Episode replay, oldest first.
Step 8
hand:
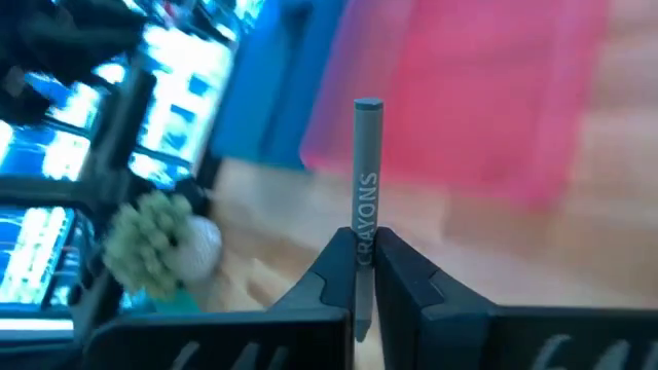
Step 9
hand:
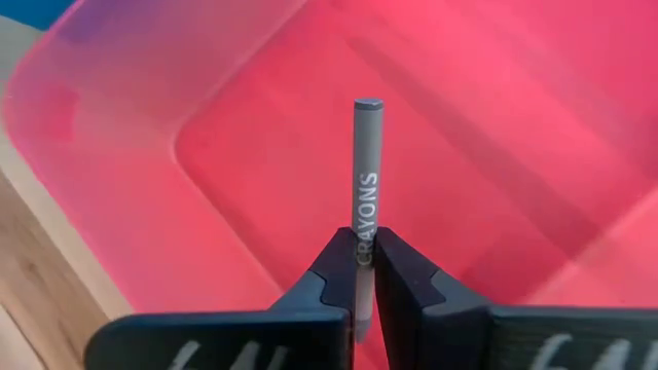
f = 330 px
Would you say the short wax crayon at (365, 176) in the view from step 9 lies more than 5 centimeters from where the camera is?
yes

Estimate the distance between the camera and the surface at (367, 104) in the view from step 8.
approximately 8.5 centimeters

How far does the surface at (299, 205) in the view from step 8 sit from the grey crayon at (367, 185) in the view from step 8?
approximately 30.0 centimeters

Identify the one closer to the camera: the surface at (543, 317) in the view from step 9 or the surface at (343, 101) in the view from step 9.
the surface at (543, 317) in the view from step 9

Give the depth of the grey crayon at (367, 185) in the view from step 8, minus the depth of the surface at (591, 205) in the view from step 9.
-4.3 centimeters

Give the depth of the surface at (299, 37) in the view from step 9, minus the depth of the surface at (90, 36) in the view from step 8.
-12.9 centimeters

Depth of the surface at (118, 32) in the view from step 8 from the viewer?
approximately 30.5 centimeters

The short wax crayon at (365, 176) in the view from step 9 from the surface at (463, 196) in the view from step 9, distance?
approximately 7.1 centimeters

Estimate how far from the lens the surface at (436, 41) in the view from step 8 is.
approximately 29.8 centimeters

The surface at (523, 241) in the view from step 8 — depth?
approximately 19.9 centimeters

